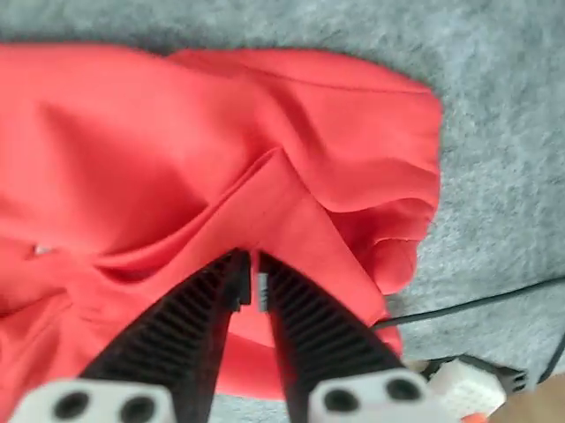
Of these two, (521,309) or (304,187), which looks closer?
(304,187)

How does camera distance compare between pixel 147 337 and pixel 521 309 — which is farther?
pixel 521 309

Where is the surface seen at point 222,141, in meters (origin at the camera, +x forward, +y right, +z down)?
(0.131, -0.018, -0.021)

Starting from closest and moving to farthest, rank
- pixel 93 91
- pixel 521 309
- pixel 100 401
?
pixel 100 401 < pixel 93 91 < pixel 521 309

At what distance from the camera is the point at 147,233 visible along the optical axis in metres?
0.144

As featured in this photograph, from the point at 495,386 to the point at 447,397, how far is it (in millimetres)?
32

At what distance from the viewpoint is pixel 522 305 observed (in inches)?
8.98

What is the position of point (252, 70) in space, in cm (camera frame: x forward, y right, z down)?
(12.5, -0.8, -4.3)

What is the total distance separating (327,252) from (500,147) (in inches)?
3.09

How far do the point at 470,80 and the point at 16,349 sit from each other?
0.205 metres

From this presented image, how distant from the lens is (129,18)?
11.4 cm

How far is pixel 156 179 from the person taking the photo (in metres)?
0.139

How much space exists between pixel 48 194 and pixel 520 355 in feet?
0.963

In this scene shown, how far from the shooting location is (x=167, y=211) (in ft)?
0.475

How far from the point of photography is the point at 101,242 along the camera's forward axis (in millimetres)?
136

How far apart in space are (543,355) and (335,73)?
26.2 cm

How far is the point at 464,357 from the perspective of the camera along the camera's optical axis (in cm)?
25.9

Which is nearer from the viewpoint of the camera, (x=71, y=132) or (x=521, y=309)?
(x=71, y=132)

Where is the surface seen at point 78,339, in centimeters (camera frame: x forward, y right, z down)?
(17.5, -8.7, 5.8)

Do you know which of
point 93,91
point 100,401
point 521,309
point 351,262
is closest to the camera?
point 100,401

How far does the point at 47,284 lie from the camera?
0.164 metres

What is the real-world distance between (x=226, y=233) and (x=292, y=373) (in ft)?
0.224

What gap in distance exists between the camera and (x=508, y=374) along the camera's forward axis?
26.7cm
